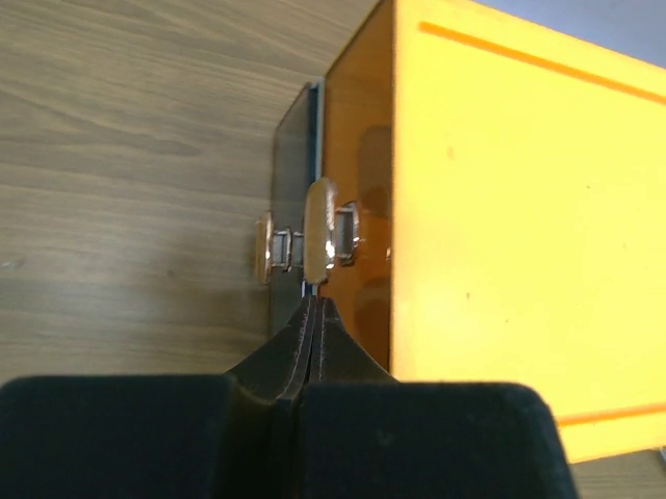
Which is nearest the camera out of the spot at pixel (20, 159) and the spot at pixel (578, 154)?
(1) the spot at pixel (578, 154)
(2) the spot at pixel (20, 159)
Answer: 1
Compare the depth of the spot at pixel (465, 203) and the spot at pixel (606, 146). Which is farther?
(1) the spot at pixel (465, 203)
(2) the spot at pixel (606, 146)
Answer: 2
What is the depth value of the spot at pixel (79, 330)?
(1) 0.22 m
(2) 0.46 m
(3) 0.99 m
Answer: 1
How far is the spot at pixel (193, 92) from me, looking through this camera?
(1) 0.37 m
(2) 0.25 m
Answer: 2
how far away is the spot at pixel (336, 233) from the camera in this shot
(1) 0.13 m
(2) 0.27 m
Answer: 1
